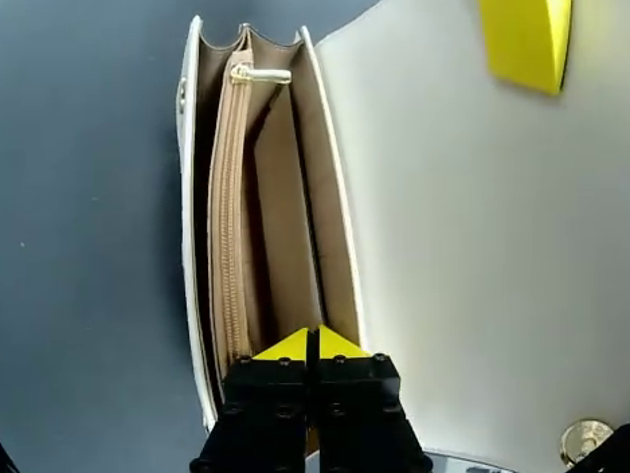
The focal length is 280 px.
1. Report the depth value at the point at 98,231.
Options: 16.0 cm | 61.2 cm | 31.3 cm | 8.2 cm
16.0 cm
2. Report the depth value at the point at 194,383.
Options: 8.3 cm | 18.3 cm
18.3 cm
3. Report the depth value at the point at 85,243.
Options: 27.4 cm | 15.3 cm
15.3 cm
4. Report the depth value at the point at 113,257.
Options: 3.8 cm | 7.9 cm | 16.5 cm | 34.2 cm
16.5 cm
5. Report the depth value at the point at 195,14.
Options: 7.4 cm | 21.3 cm | 12.6 cm
21.3 cm
6. Report the depth value at the point at 116,340.
Options: 15.7 cm | 7.1 cm | 3.3 cm
15.7 cm
7. Please verify whether the lens is less than 21 cm from the point at 315,15.
Options: No | Yes
No
8. How far from the point at 98,231 is the point at 195,14?
Options: 11.7 cm | 24.0 cm | 101.0 cm | 49.3 cm
24.0 cm
